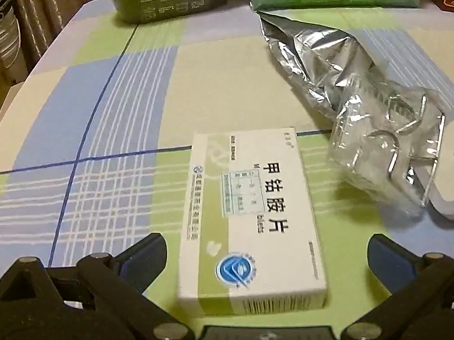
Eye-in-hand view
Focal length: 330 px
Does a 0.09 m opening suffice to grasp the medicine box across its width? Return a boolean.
true
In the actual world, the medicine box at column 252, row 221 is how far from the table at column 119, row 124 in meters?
about 0.164 m
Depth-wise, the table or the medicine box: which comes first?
the medicine box
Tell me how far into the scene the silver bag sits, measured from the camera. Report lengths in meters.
about 0.257 m
